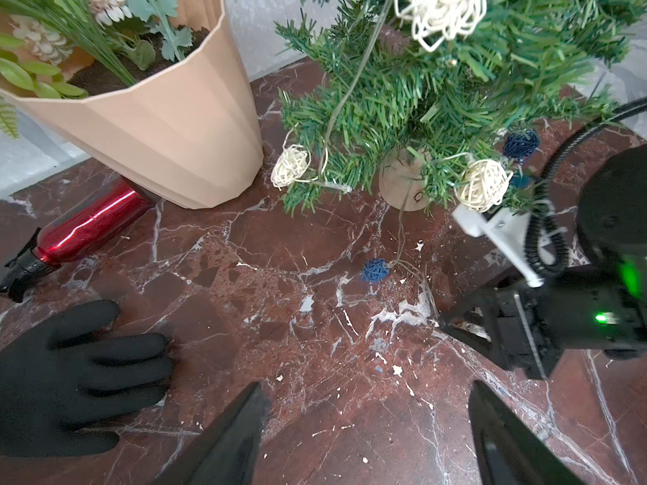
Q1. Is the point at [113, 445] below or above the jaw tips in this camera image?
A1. Below.

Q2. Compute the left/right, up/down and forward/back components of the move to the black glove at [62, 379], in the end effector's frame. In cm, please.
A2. Left 29.2 centimetres, down 14.3 centimetres, forward 11.6 centimetres.

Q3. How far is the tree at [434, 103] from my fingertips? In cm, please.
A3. Approximately 16.7 centimetres.

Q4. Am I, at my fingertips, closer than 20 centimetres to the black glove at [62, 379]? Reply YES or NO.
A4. NO

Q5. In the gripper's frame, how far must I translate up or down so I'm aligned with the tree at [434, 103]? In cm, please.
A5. Up 8.3 centimetres.

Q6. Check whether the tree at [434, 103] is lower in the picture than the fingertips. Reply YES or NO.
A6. NO.

